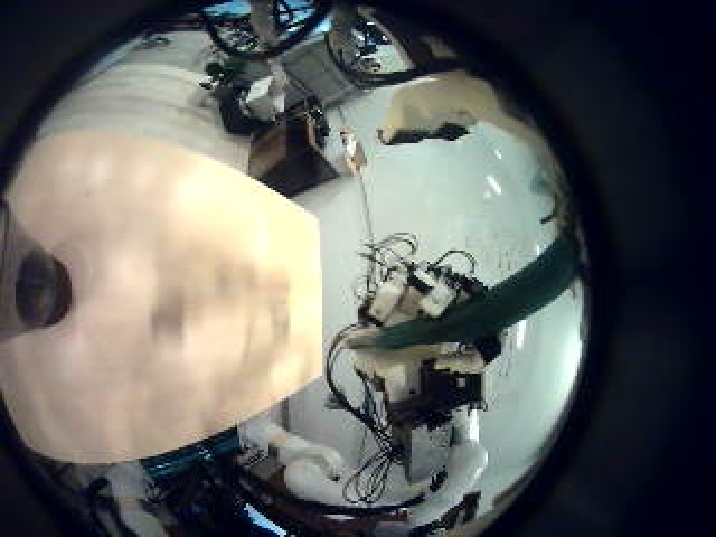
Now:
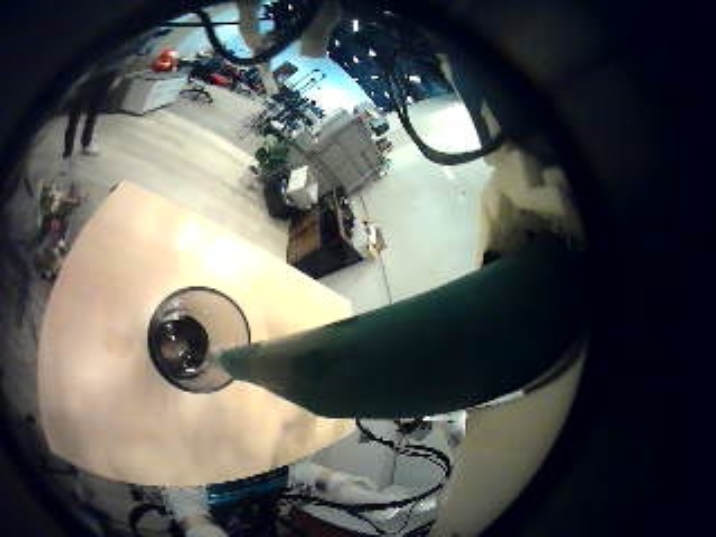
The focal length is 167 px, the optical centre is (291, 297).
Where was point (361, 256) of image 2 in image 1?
[337, 171]
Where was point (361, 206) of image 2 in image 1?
[339, 120]
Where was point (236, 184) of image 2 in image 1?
[185, 104]
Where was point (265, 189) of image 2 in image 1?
[220, 105]
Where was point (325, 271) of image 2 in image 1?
[295, 191]
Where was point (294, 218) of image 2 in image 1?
[257, 133]
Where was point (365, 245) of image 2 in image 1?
[342, 156]
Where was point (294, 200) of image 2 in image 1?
[254, 111]
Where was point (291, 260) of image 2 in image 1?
[254, 174]
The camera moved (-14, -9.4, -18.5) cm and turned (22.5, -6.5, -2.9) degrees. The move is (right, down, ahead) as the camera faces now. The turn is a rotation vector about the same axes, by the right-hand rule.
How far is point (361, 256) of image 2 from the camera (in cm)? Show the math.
Match in image 1: (337, 171)
Lens distortion: too large to triangulate
Depth ≈ 154.8 cm
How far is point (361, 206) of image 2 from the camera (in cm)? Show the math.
Match in image 1: (339, 120)
Lens distortion: too large to triangulate
Depth ≈ 182.3 cm
